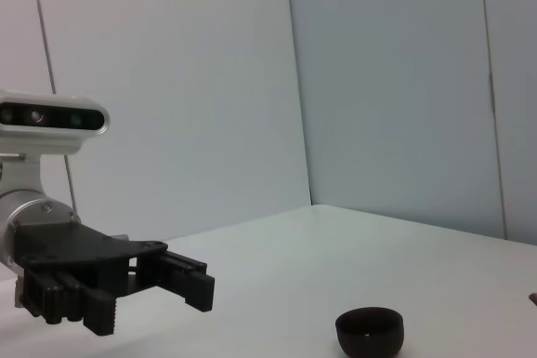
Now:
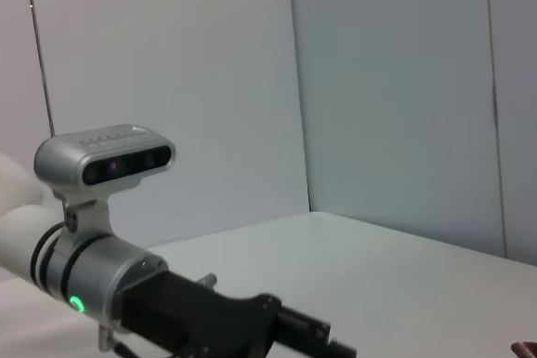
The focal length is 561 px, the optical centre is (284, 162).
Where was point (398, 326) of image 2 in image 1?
[409, 303]
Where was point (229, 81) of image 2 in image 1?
[230, 80]
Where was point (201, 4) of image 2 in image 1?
[202, 5]
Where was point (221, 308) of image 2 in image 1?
moved
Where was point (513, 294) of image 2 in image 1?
[516, 271]
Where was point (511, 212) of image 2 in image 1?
[510, 196]
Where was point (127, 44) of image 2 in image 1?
[132, 45]
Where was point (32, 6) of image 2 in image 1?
[39, 12]
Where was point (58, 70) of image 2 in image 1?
[65, 72]
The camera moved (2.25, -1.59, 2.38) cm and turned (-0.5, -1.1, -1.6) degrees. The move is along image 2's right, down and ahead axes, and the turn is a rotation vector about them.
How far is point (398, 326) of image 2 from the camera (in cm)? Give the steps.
Same point in image 1: (409, 303)
Lens distortion: small
Corrected for the turn = (409, 303) rotated by (0.5, 1.1, 1.6) degrees = (416, 302)
Parallax in y = 302 − 326 = -24 px
Pixels from centre = 302 − 162 = 140 px
Depth = (focal length × move down − pixels from centre × move ahead) ÷ parallax = (561 × (-1.59) − 140 × 2.38) ÷ (-24) = (-891.99 − 333.2) ÷ (-24) = -1225.19 ÷ (-24) = 51.0 cm
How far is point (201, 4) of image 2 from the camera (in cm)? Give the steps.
Same point in image 1: (202, 5)
Lens distortion: small
Corrected for the turn = (202, 5) rotated by (0.5, 1.1, 1.6) degrees = (217, -2)
Parallax in x = 217 − 201 = 16 px
Pixels from centre = 217 − 284 = -67 px
Depth = (focal length × move right − pixels from centre × move ahead) ÷ parallax = (561 × 2.25 − (-67) × 2.38) ÷ 16 = (1262.25 − (-159.46)) ÷ 16 = 1421.71 ÷ 16 = 88.9 cm
